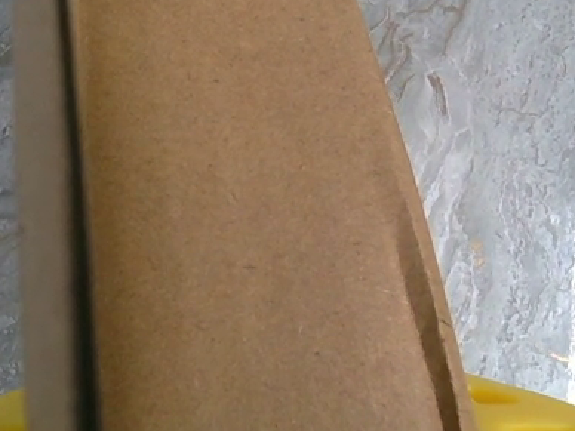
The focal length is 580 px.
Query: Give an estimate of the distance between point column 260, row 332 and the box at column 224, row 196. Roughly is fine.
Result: About 2 cm, straight-line.
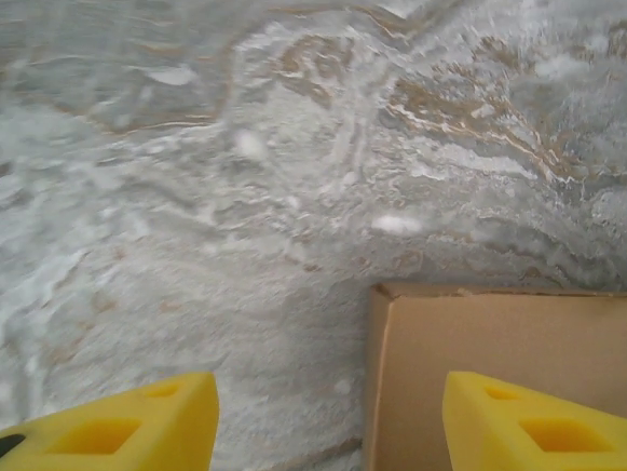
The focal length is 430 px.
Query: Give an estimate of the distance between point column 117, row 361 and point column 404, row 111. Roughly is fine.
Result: About 25 cm, straight-line.
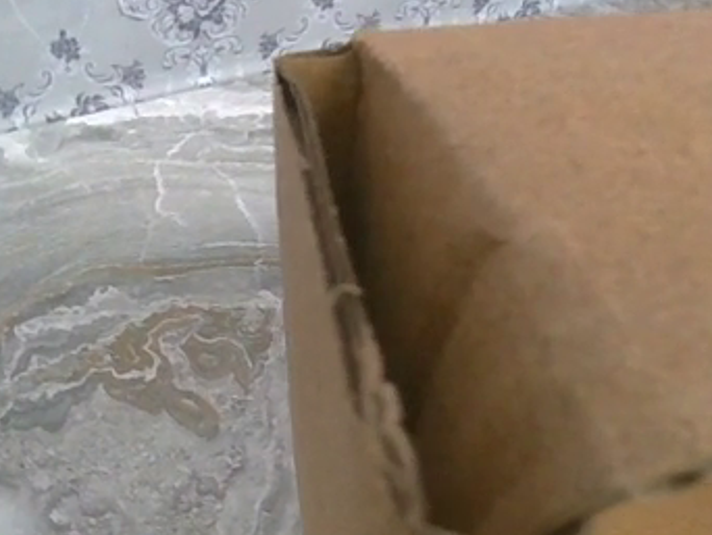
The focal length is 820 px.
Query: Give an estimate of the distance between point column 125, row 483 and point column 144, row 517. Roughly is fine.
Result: About 1 cm, straight-line.
